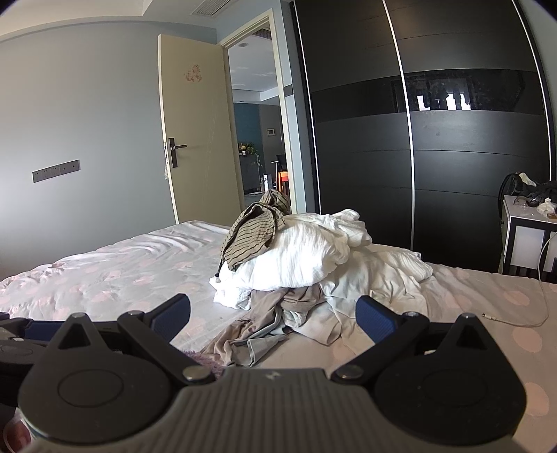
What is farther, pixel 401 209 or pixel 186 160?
pixel 186 160

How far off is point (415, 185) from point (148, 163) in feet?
6.474

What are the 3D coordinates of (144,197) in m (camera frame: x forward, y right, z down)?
(1.936, -1.059, -0.305)

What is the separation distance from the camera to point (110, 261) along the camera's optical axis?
3.087ft

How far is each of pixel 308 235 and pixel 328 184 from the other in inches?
58.47

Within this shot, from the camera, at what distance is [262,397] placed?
0.048 metres

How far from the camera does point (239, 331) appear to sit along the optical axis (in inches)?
18.00

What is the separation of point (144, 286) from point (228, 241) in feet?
1.091

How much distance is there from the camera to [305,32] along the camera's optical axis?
1.586 metres

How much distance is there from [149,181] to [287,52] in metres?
1.521

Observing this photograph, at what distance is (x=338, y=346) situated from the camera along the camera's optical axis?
0.399m

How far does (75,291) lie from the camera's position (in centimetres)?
68.0

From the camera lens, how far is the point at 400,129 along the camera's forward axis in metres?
1.348

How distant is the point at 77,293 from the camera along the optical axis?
26.06 inches

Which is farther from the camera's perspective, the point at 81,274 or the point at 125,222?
the point at 125,222

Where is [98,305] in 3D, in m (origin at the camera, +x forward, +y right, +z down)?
(0.595, -0.492, 0.198)

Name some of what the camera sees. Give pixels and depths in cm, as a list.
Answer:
- bulky white garment [299,258]: 45.5 cm

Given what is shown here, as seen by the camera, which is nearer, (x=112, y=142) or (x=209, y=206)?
(x=112, y=142)
